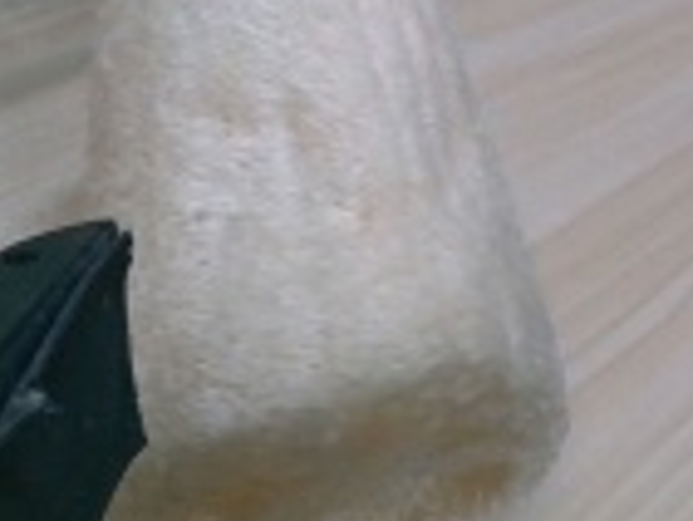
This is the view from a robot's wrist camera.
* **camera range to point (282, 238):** 12.6cm.
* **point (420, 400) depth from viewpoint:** 12.1cm.
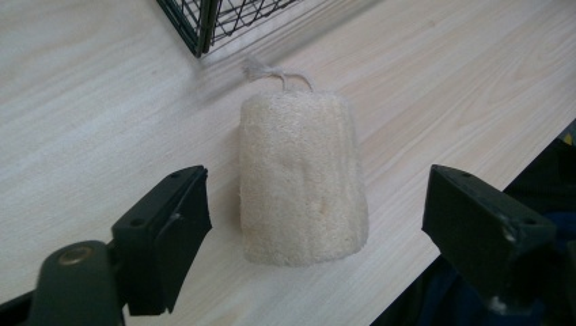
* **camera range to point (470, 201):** 7.7cm.
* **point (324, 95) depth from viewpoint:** 13.5cm.
